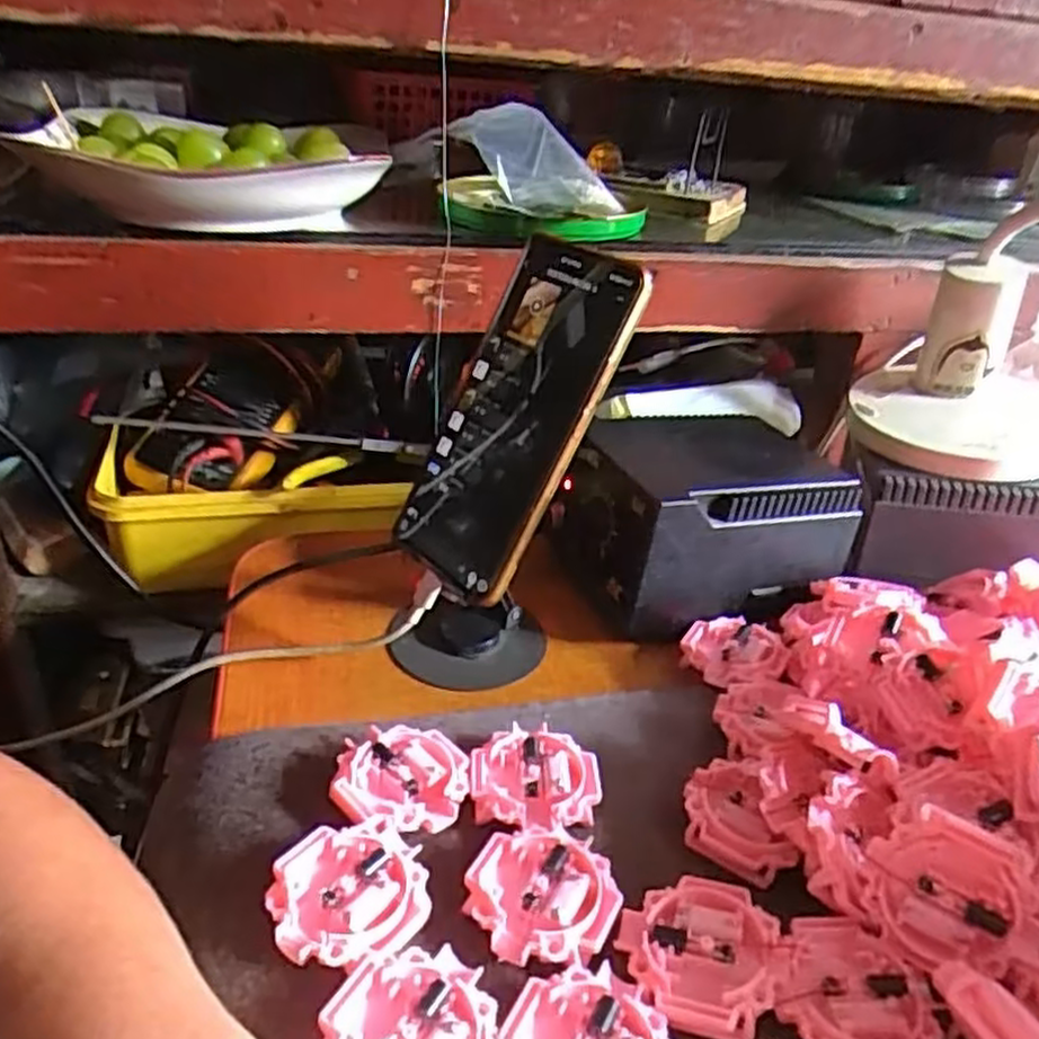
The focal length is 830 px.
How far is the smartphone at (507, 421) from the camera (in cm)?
38.6
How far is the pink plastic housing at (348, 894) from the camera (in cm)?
28.9
